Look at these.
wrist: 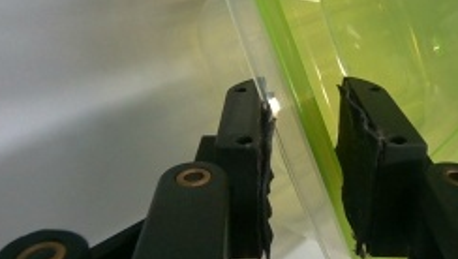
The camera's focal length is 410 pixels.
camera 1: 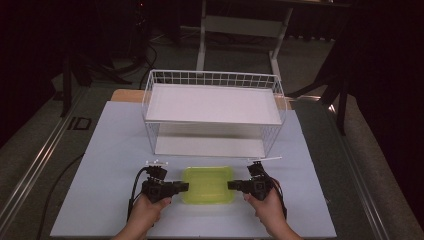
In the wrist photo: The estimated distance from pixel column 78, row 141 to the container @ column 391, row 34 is 13cm.
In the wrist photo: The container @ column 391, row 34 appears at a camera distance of 16cm.
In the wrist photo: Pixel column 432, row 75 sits 17cm from the camera.
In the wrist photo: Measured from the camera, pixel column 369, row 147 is 8cm away.
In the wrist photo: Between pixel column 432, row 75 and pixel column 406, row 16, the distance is 3cm.
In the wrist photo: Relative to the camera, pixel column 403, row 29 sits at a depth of 16cm.
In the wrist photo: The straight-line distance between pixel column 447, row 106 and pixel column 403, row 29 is 4cm.
